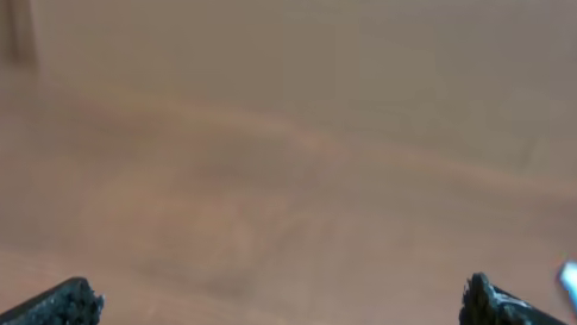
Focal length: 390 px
How far away does pixel (375, 75) sit from the point where this was shot? -> The camera is 583 mm from pixel (375, 75).
Of pixel (365, 108) and pixel (69, 318), which lies nearer to the camera? -> Pixel (69, 318) is closest.
More than 1000 mm between the camera and pixel (526, 139)? (yes/no) -> No.
what is distance between pixel (526, 139) and pixel (69, 318) -> About 662 mm, straight-line.
